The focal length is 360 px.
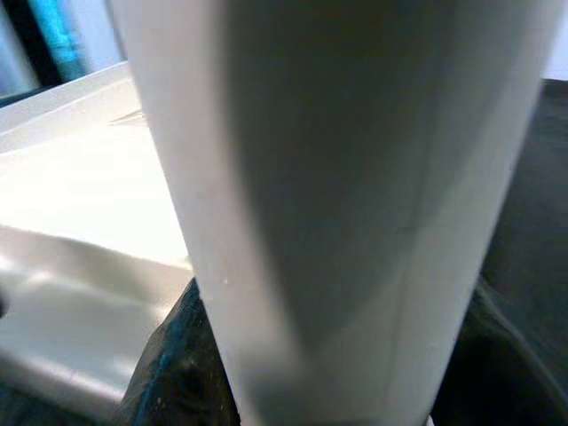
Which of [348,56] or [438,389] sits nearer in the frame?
[348,56]

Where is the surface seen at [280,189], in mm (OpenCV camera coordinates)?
(-1, -3, 52)

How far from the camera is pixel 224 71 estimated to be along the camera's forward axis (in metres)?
0.047

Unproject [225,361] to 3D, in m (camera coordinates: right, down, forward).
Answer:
(-0.011, 0.027, 0.064)

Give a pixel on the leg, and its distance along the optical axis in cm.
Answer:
[338,178], 5.1 cm

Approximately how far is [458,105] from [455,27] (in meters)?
0.015

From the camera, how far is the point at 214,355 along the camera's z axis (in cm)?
6.1

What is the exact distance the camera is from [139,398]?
0.055m

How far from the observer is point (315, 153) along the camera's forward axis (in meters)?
0.048

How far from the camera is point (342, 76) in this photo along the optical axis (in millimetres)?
44

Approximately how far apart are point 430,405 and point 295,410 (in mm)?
25

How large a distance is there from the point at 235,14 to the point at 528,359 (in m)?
0.066

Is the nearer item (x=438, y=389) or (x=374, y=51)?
(x=374, y=51)

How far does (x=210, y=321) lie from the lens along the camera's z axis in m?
0.064

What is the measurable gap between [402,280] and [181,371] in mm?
39

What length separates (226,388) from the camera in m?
0.063

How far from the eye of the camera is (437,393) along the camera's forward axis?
64 mm
